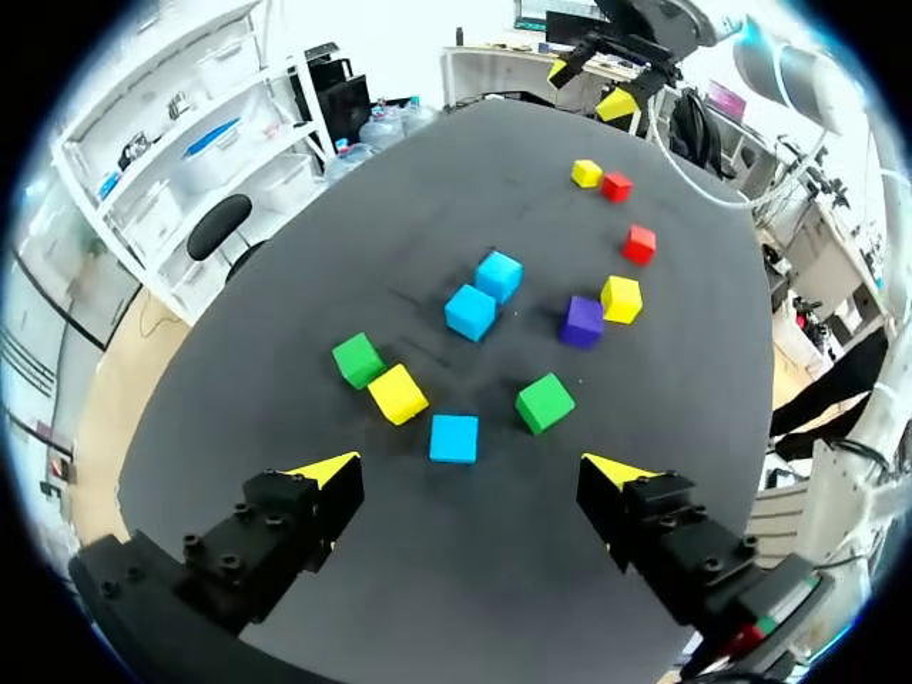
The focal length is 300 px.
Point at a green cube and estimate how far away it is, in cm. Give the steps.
Position in the image: (543, 402)
Opposite edges: (531, 384), (556, 421)
Size in the image = √((556 - 531)² + (421 - 384)²) = 45 px
True size ≈ 3.1 cm
Depth = focal length × true size / size in the image = 300 × 3.1 / 45 = 20.7 cm
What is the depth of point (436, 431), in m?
0.19
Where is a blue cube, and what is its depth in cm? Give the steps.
Position in the image: (453, 433)
Opposite edges: (430, 437), (477, 440)
Size in the image = √((477 - 430)² + (440 - 437)²) = 47 px
True size ≈ 3.1 cm
Depth = focal length × true size / size in the image = 300 × 3.1 / 47 = 19.8 cm
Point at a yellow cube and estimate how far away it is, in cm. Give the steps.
Position in the image: (394, 391)
Opposite edges: (383, 375), (411, 416)
Size in the image = √((411 - 383)² + (416 - 375)²) = 50 px
True size ≈ 3.7 cm
Depth = focal length × true size / size in the image = 300 × 3.7 / 50 = 22.2 cm
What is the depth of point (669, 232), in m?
0.32
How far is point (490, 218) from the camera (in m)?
0.33
